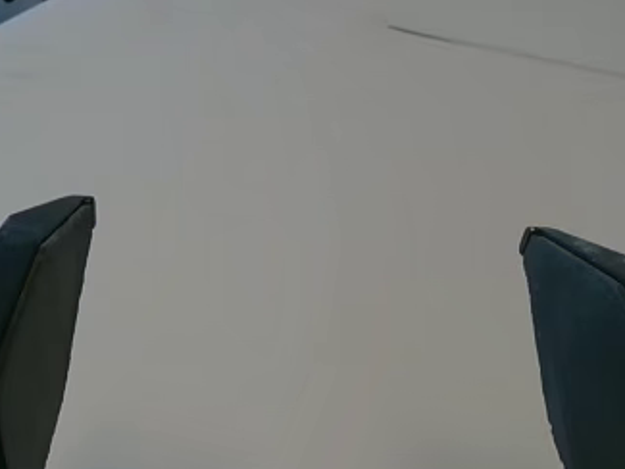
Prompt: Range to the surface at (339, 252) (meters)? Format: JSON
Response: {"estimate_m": 0.243}

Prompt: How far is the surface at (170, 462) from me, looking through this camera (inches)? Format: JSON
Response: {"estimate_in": 6.9}

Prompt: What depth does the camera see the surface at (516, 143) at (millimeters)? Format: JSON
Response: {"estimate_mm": 303}

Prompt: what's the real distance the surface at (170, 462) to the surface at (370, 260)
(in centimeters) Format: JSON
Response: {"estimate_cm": 9.3}

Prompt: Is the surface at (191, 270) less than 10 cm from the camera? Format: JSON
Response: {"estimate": false}

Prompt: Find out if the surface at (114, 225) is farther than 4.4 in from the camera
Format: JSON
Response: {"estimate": true}

